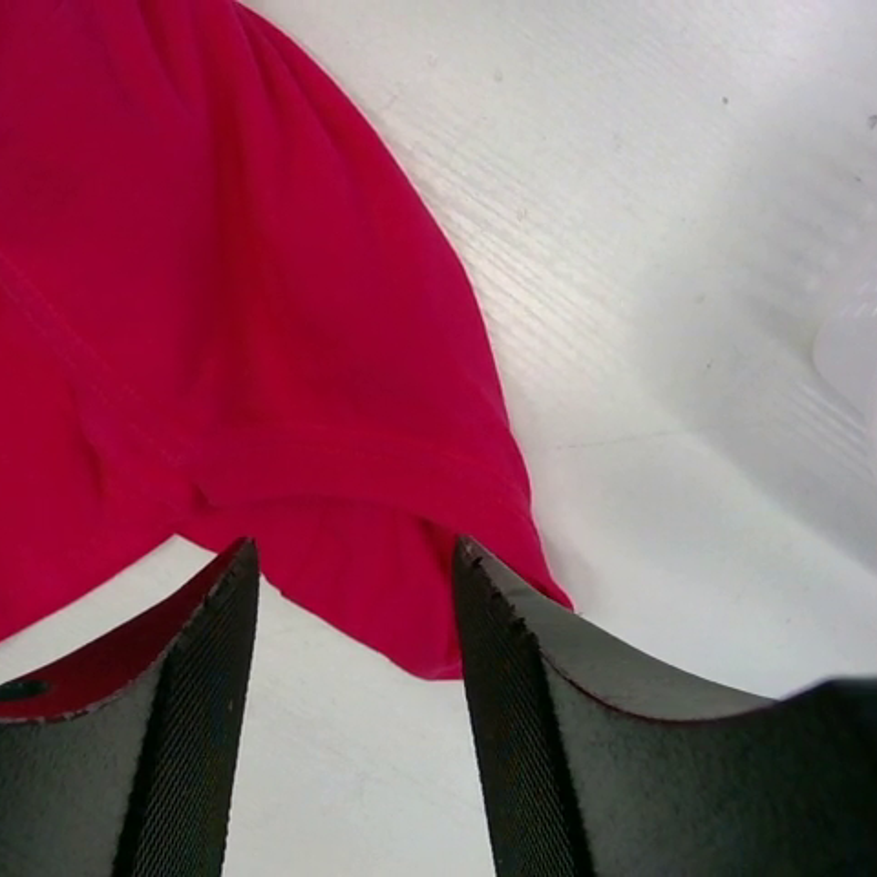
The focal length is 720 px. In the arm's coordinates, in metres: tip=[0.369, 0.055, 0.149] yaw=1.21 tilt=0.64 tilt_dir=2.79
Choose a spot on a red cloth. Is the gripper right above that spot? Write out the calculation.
Red cloth: at (112, 291)
Spot straight below the gripper: (363, 427)
Gap right in the image ≈ -0.077 m
Gap up in the image ≈ 0.048 m
Image right, in the arm's axes = (cos(yaw), sin(yaw)) = (cos(1.21), sin(1.21)) = (0.353, 0.936)
Image up, in the arm's axes = (-sin(yaw), cos(yaw)) = (-0.936, 0.353)
Move = gap right × image right + gap up × image up = -0.077 × (0.353, 0.936) + 0.048 × (-0.936, 0.353) = (-0.072, -0.055) m
Target = tip + move = (0.369, 0.055) + (-0.072, -0.055) = (0.297, 0.000) m
Distance to move = √((-0.072)² + (-0.055)²) = 0.091 m
Lined up (within 0.02 m)? 0.091 ≥ 0.02, so no
